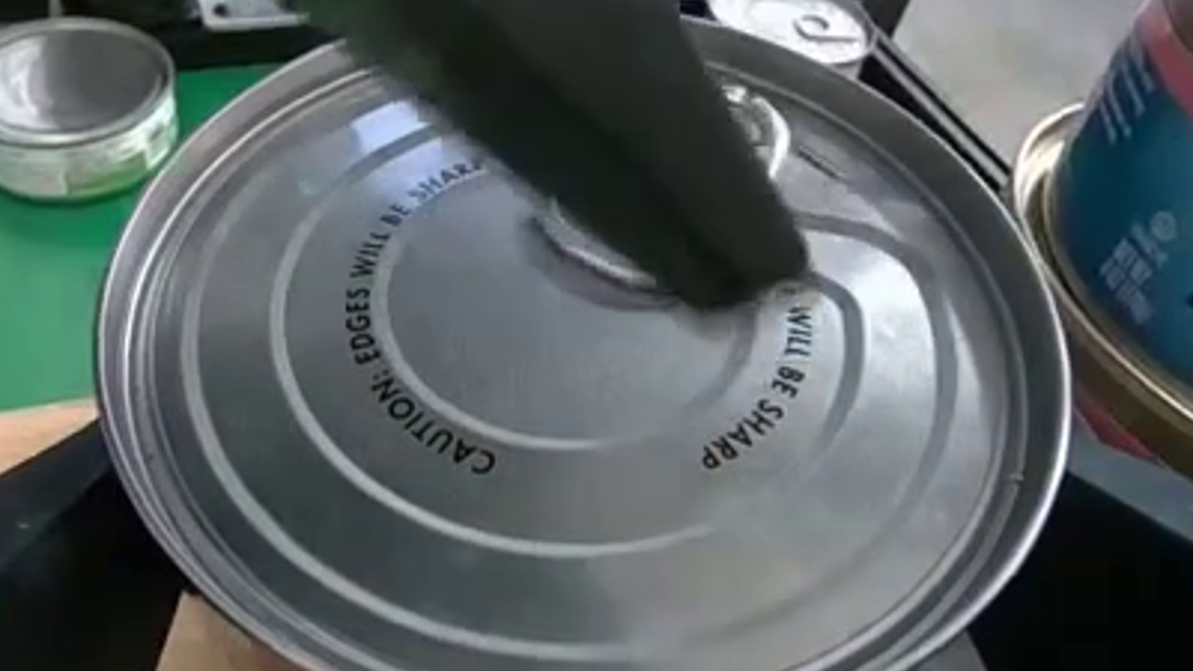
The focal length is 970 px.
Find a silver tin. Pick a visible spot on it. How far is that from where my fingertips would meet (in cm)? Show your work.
Where the fingertips would meet: at (581, 445), depth ≈ 10.9 cm
Silver tin: at (586, 433), depth ≈ 7.8 cm
Ahead = object depth - fingertip depth = 7.8 - 10.9 = -3.1 cm
Right of the fingertips ≈ -0.3 cm
Down from the fingertips ≈ -0.6 cm
Straight-line distance = √(ahead² + right² + down²) = √((-3.1)² + (-0.3)² + (-0.6)²) = 3.2 cm
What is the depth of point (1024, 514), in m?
0.077
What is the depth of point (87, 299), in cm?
35.7
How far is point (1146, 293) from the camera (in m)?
0.117
